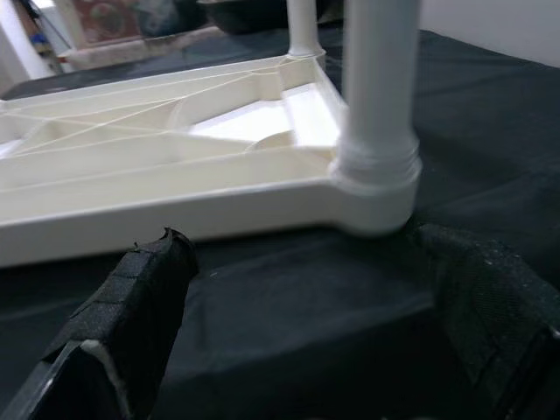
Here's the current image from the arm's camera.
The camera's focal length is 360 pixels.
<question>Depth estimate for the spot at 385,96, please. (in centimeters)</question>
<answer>about 17.3 cm</answer>
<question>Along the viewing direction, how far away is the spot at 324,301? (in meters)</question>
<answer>about 0.171 m</answer>
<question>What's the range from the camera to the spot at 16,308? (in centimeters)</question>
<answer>about 18.9 cm</answer>
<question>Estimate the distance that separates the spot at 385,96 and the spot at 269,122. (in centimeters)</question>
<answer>about 19.2 cm</answer>
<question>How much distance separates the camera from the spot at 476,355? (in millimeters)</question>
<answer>about 74 mm</answer>
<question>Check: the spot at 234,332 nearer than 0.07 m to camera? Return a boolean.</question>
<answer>false</answer>
